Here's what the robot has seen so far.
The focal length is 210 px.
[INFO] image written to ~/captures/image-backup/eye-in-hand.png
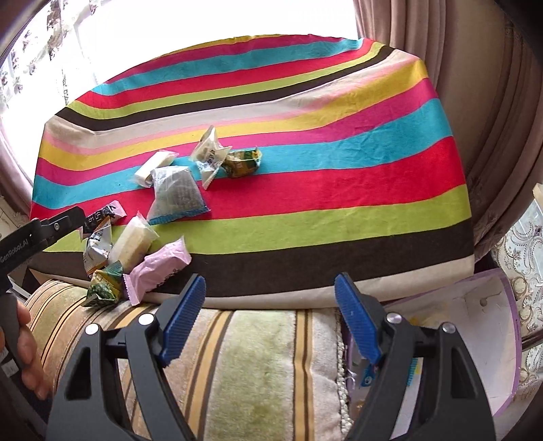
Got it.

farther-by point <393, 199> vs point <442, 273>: 6.2 centimetres.
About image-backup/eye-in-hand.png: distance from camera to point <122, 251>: 19.1 centimetres.
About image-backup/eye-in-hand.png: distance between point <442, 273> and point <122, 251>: 35.7 centimetres.
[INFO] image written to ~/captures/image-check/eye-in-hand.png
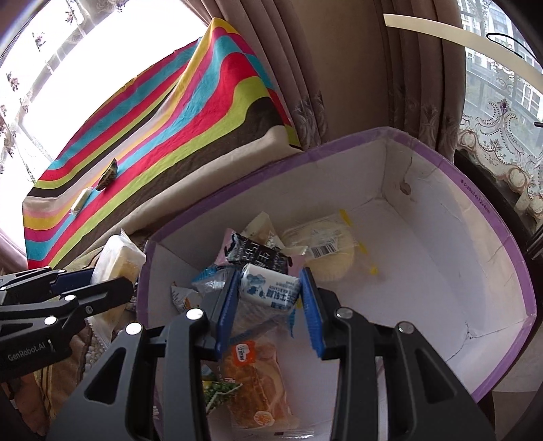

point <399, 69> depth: 47.0 centimetres.
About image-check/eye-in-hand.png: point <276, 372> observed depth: 16.8 centimetres.
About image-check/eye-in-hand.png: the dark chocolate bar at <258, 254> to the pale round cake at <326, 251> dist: 7.1 centimetres.
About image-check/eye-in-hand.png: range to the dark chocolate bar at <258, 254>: 18.6 centimetres.
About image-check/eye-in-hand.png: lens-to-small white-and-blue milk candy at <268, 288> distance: 10.9 centimetres.
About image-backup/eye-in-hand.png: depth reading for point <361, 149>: 27.7 centimetres.
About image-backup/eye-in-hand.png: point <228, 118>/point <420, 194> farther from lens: Point <228, 118>.
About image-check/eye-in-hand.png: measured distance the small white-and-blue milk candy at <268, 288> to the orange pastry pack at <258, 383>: 12.1 centimetres.
